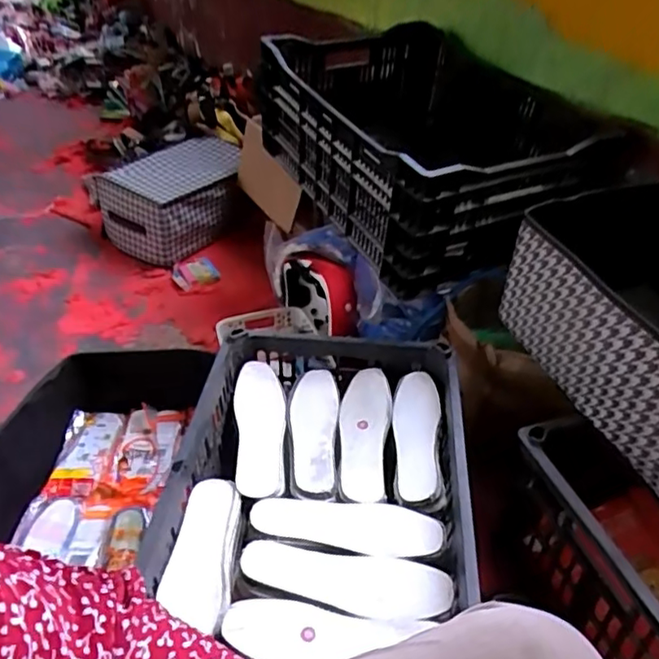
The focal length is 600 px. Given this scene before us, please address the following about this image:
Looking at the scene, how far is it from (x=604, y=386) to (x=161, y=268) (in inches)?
48.35

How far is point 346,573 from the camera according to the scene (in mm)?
663

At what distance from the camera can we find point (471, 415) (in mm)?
962

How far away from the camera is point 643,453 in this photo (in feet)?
2.217

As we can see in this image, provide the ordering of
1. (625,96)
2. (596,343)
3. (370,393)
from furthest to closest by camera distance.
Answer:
(625,96), (370,393), (596,343)

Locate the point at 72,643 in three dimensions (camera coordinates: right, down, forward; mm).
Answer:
(-115, 140, 268)

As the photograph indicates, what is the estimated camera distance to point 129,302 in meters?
1.489

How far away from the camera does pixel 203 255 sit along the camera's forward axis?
165.2 cm

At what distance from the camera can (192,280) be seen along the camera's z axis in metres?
1.561

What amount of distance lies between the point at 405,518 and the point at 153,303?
0.994 meters

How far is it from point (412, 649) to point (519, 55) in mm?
1201

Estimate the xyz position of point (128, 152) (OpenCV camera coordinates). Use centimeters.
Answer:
(-73.4, -64.5, 218.7)

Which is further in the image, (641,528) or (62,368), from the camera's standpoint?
(62,368)

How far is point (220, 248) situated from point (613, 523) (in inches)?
46.98

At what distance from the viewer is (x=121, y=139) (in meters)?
2.229

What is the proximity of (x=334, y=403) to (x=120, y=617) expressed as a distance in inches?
22.90

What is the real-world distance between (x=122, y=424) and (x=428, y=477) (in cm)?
59.2

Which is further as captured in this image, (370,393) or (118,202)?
(118,202)

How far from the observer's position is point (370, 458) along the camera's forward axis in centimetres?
80.7

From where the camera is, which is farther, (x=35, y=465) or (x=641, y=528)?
(x=35, y=465)

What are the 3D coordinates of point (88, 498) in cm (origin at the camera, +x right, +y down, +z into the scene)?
(-37.8, 26.4, 93.9)

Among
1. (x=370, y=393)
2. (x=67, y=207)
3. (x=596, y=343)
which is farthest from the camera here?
(x=67, y=207)

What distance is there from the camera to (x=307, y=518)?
2.369 feet
